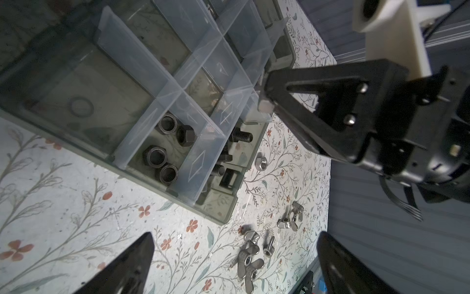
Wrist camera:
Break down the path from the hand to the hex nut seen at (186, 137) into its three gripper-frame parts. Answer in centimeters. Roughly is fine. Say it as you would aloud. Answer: five centimetres left; two centimetres up; eleven centimetres forward
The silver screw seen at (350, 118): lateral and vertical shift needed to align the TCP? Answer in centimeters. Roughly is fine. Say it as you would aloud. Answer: eight centimetres right; five centimetres up
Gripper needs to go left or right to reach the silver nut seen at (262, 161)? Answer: right
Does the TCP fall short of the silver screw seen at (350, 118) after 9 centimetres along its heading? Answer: no
